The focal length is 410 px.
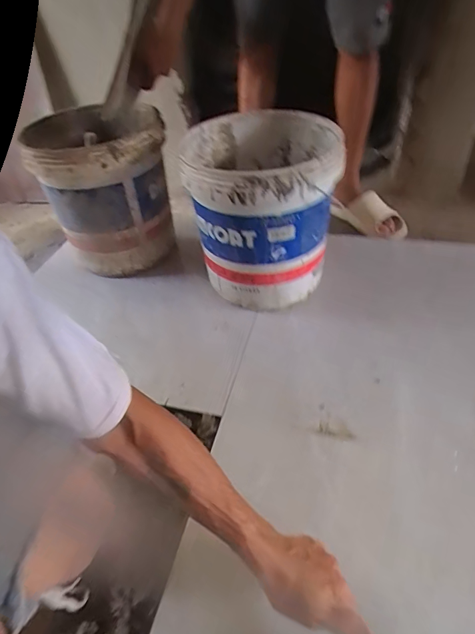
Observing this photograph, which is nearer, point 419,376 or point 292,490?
point 292,490

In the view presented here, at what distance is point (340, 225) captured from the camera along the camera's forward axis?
4.096 feet

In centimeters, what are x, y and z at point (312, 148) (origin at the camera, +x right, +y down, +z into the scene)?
(15.8, -35.5, 87.2)

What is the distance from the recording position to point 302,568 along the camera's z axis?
44.1 centimetres

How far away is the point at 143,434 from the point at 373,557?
0.380 metres

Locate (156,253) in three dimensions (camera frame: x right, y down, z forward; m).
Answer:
(-0.201, -0.156, 1.026)

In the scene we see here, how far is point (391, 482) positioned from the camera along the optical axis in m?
0.622

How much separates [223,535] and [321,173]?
566mm

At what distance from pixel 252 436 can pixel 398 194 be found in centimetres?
106.9

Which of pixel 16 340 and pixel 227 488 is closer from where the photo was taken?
pixel 16 340

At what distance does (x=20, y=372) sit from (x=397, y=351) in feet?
2.381

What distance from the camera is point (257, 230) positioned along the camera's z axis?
29.53 inches

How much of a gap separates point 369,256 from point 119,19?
0.800 meters

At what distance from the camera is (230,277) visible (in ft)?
2.901

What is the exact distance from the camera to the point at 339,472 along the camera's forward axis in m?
0.640

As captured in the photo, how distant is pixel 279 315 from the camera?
899 mm

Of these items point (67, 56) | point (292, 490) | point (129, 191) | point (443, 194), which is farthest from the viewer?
point (443, 194)

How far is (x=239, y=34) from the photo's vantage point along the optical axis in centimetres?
109.2

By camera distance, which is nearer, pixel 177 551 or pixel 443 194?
pixel 177 551

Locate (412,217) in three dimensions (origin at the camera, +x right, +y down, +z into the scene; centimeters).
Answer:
(59.9, -33.9, 141.4)

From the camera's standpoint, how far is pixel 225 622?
1.505 feet

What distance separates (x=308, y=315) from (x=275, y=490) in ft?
1.272

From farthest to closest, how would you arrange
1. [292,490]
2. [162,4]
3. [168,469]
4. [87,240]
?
[87,240], [162,4], [292,490], [168,469]
